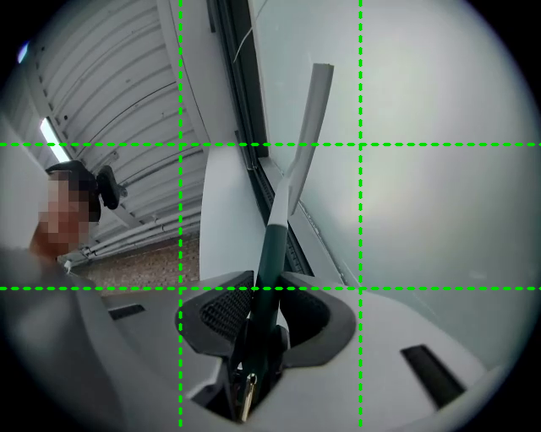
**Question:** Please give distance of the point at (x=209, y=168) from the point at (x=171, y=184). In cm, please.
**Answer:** about 120.6 cm

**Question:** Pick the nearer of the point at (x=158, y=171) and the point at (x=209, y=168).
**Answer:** the point at (x=209, y=168)

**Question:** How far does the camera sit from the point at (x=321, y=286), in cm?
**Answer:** about 6.9 cm

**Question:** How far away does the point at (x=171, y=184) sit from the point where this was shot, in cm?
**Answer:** about 147.0 cm

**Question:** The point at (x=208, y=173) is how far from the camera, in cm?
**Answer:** about 68.7 cm

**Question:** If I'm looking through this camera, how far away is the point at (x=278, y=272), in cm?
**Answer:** about 9.7 cm

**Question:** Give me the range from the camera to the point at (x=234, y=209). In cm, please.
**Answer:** about 50.4 cm

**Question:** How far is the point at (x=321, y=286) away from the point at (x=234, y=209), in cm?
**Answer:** about 47.1 cm

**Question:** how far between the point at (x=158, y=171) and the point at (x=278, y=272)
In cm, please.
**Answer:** about 191.3 cm

